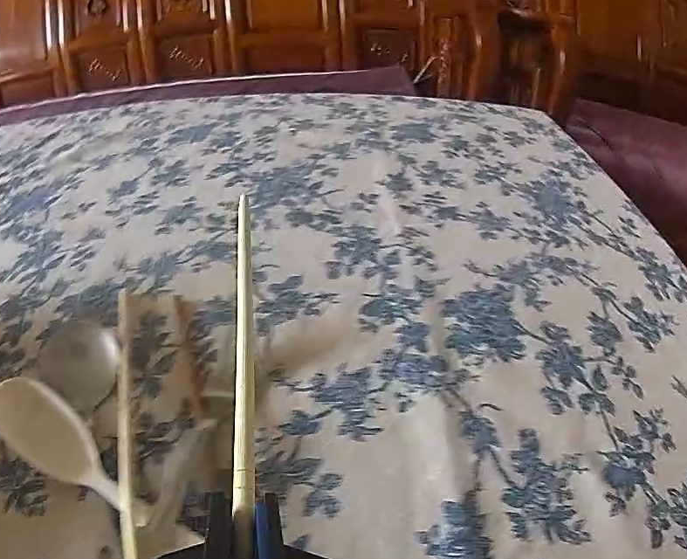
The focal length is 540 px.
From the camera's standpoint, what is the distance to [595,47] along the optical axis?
3.877ft

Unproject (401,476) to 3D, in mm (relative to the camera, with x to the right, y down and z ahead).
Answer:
(26, 80, 212)

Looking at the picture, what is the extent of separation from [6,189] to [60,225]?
0.141 metres

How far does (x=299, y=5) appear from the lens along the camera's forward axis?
118.0 centimetres

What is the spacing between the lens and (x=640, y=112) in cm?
121.8

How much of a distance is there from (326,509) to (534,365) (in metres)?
0.139

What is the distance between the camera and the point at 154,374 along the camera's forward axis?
0.254 metres

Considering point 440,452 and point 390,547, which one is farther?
point 440,452

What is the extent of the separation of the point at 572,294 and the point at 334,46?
1.063 m

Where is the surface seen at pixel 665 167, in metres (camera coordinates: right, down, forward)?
(0.567, -0.218, 0.808)

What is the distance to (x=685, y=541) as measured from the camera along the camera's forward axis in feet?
0.606

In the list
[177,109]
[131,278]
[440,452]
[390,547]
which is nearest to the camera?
[390,547]

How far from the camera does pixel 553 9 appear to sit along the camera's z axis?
115.9 centimetres

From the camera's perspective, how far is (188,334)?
28.0 cm

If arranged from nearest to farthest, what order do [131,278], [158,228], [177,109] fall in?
[131,278]
[158,228]
[177,109]

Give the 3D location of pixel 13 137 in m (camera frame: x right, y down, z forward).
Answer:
(-0.422, -0.209, 0.603)

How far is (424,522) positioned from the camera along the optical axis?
0.194 metres

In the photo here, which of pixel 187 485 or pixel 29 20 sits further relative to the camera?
pixel 29 20

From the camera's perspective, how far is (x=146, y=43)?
1204mm

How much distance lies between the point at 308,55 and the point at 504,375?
1134 millimetres

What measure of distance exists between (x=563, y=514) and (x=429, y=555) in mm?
64

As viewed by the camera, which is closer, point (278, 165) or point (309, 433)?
point (309, 433)

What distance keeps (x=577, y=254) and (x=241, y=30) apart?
109.1cm
